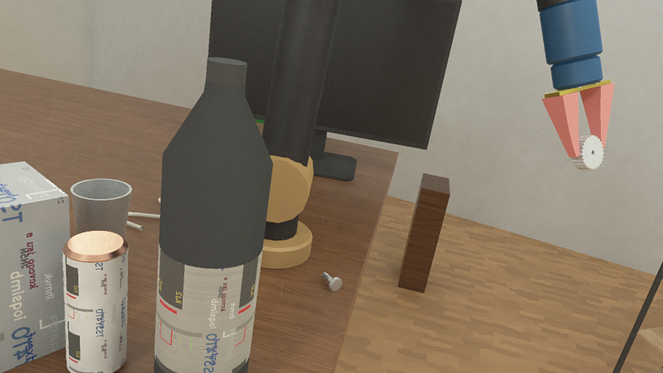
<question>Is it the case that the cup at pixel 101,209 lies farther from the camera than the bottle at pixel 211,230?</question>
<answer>yes</answer>
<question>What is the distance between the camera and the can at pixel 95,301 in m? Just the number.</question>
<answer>0.431</answer>
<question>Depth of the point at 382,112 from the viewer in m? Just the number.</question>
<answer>1.111</answer>
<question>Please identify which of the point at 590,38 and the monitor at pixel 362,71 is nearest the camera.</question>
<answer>point at 590,38</answer>
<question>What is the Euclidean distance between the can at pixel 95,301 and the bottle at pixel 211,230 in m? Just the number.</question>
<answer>0.144</answer>
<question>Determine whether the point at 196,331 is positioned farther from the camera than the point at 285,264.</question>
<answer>no</answer>
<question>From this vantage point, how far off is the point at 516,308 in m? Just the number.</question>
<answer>2.194</answer>
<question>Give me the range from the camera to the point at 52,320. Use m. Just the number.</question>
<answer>0.475</answer>
